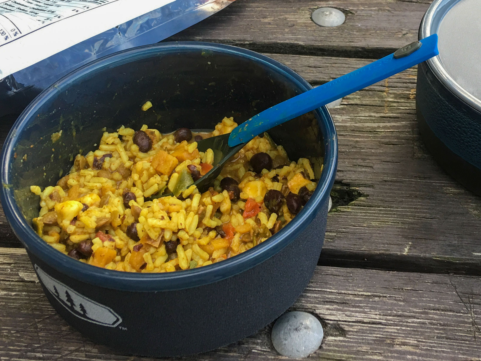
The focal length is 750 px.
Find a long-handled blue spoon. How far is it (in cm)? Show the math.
Position in the image: (313, 101)
Endpoints: (194, 183), (436, 38)
Size in pixels = √((436 − 194)² + (183 − 38)²) = 282 px
Actual size ≈ 11.9 cm
Distance = focal length × actual size / size in pixels = 750 × 11.9 / 282 = 31.6 cm
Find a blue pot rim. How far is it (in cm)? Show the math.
Position in the image: (173, 276)
Endpoints: (3, 209), (335, 160)
Size in pixels = √((335 − 3)² + (209 − 160)²) = 336 px
Actual size ≈ 12.7 cm
Distance = focal length × actual size / size in pixels = 750 × 12.7 / 336 = 28.3 cm
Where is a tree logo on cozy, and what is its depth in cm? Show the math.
Position in the image: (79, 302)
Endpoints: (34, 267), (116, 325)
Size in pixels = √((116 − 34)² + (325 − 267)²) = 100 px
Actual size ≈ 3.9 cm
Distance = focal length × actual size / size in pixels = 750 × 3.9 / 100 = 29.2 cm
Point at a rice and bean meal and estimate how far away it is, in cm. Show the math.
Position in the image: (175, 223)
Endpoints: (34, 218), (315, 184)
Size in pixels = √((315 − 34)² + (218 − 184)²) = 283 px
Actual size ≈ 13.1 cm
Distance = focal length × actual size / size in pixels = 750 × 13.1 / 283 = 34.7 cm
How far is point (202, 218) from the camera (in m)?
0.344
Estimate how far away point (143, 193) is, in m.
0.357
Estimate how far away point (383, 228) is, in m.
0.361
